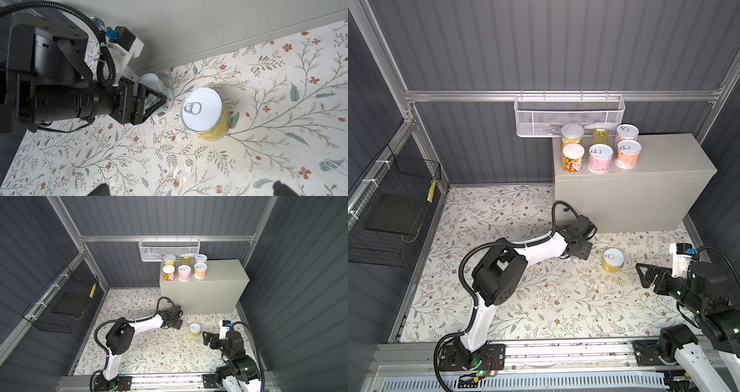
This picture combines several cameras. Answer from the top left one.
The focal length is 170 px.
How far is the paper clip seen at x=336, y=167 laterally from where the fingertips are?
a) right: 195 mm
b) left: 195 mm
a)
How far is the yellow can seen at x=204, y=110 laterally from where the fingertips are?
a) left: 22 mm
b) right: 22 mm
b)
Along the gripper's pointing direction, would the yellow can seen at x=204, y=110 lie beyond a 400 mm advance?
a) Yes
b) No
b)
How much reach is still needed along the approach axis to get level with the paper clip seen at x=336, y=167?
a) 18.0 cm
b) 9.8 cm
b)
